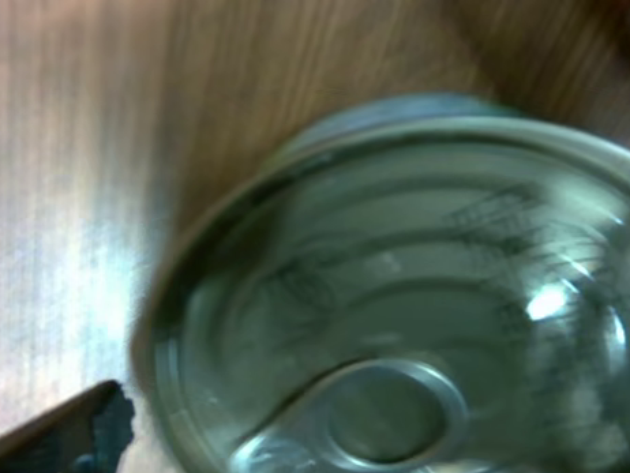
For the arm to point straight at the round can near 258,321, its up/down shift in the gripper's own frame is 2.2 cm up.
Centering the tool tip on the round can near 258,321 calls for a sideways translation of 1.6 cm left.
